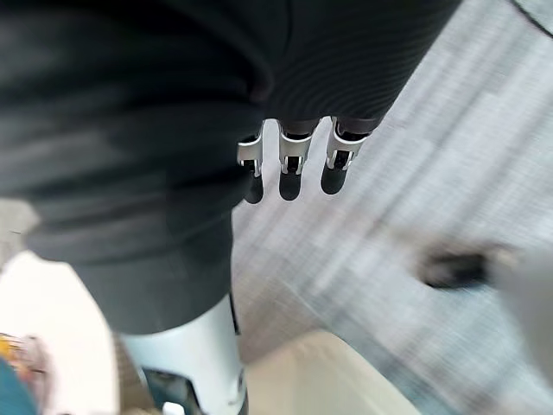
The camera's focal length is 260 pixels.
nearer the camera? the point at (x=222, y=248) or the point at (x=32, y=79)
The point at (x=32, y=79) is closest.
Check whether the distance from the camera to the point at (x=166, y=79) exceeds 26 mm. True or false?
true
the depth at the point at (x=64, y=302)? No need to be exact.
Depth: 514 mm.
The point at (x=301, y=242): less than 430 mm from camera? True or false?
false
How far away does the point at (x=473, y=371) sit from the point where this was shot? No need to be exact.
It's roughly 460 mm from the lens.
